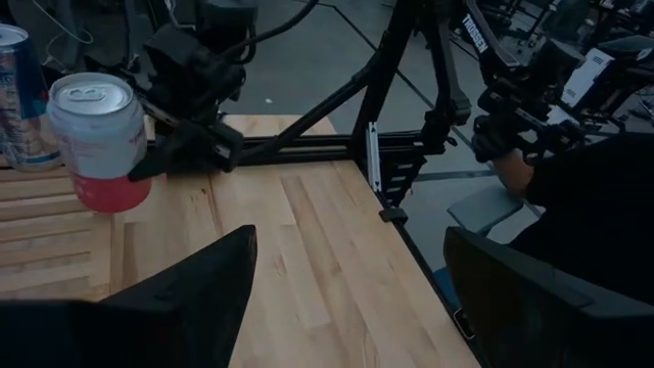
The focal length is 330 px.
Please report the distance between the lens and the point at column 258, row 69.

It's 2805 millimeters away.

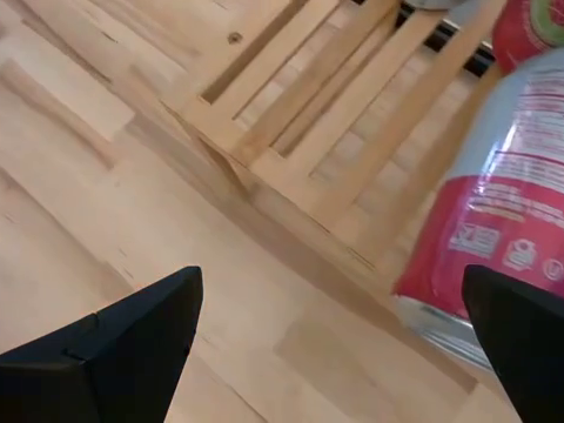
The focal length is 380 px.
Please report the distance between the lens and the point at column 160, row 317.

It's 81 millimeters away.

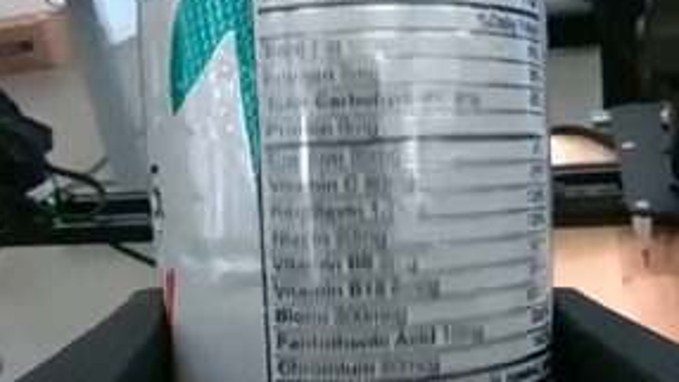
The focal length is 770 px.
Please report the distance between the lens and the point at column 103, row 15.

It's 2329 millimeters away.

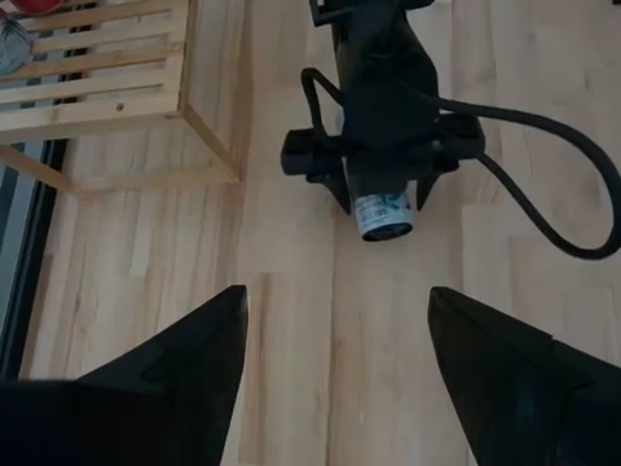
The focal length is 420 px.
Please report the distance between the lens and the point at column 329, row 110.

It's 520 millimeters away.

